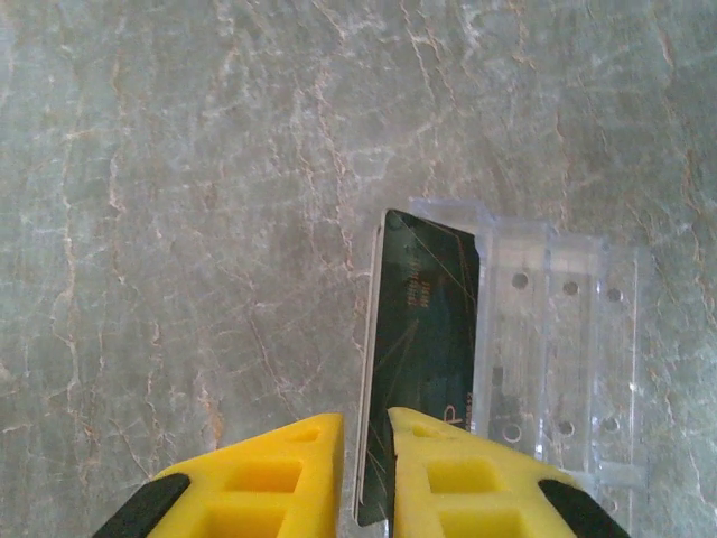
Need depth of the black credit card @ (426, 336) from the camera. Answer: around 13.6 centimetres
Need depth of the spot at (42, 146) from the camera. Answer: around 30.8 centimetres
Need depth of the spot at (56, 237) from the camera. Answer: around 29.6 centimetres
Need depth of the spot at (490, 370) from the camera. Answer: around 22.1 centimetres
Need depth of the spot at (191, 34) from the camera. Answer: around 29.0 centimetres
Need depth of the spot at (297, 29) from the camera. Answer: around 27.1 centimetres
Estimate depth: the spot at (690, 237). Answer: around 20.9 centimetres
